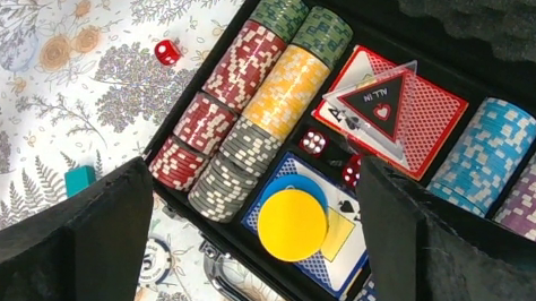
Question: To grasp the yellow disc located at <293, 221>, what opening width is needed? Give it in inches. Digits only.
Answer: 1.9

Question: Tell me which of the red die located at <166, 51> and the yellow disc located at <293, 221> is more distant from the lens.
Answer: red die

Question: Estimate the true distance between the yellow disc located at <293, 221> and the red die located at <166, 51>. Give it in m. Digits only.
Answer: 0.201

